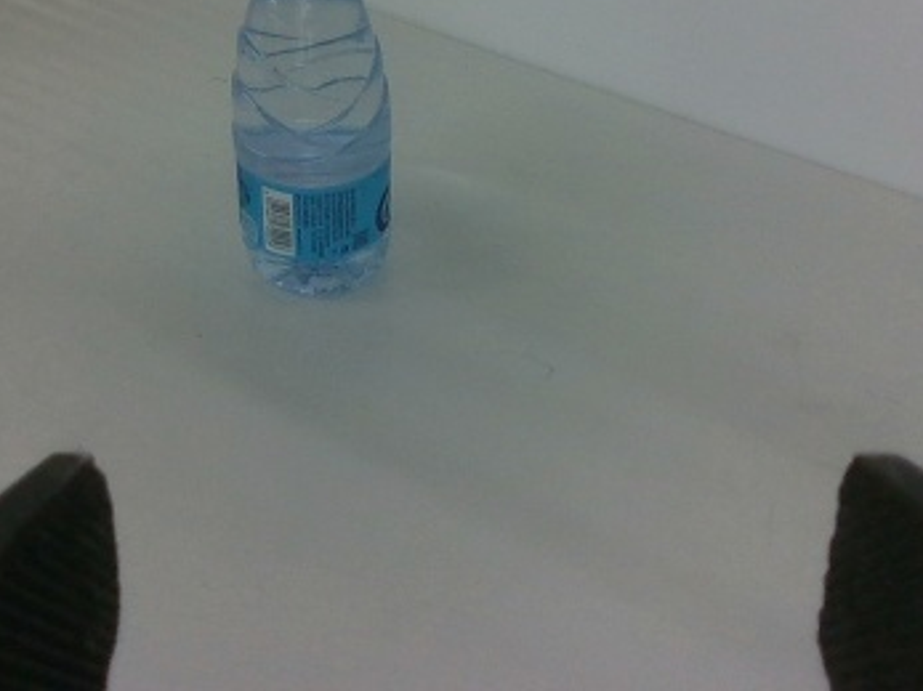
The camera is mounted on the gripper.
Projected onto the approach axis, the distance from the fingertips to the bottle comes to 343 mm.
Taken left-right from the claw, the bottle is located 47 mm left.
